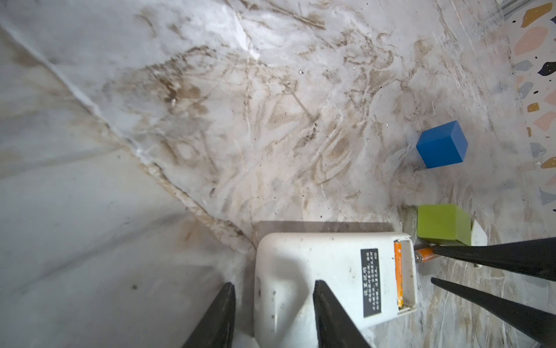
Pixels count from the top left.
(1) To move the black sticker at 369,254 toward the middle of the image, do I slide it left or right?
Solution: left
(2) To put the blue cube at 443,141 dead centre, is aiming the camera a bit more to the right the correct fix?
Solution: yes
(3) Would a sideways shift to the camera's left take the gripper toward or away from the orange battery at 396,242?
Solution: away from
